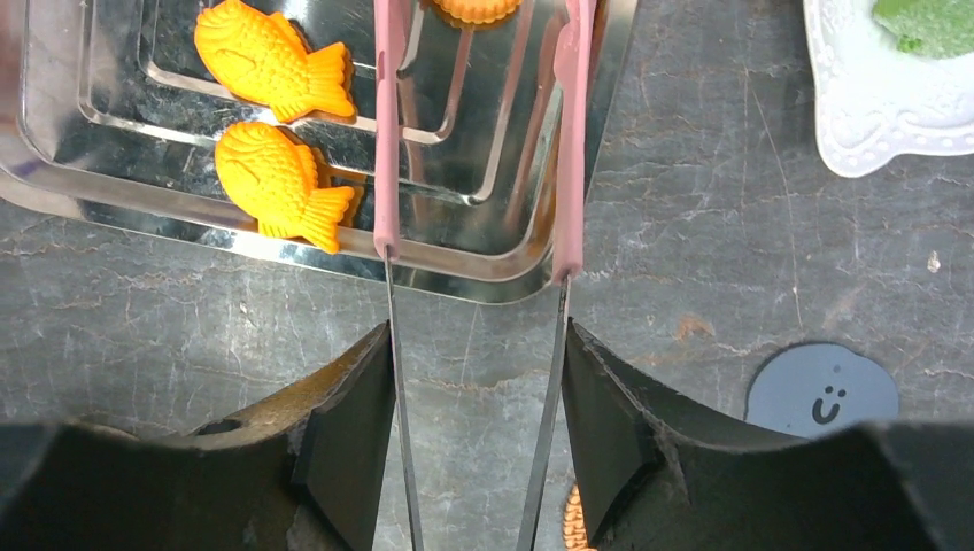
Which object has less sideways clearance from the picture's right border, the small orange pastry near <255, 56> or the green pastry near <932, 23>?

the green pastry

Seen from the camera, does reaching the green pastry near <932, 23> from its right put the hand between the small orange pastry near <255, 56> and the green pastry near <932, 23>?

no

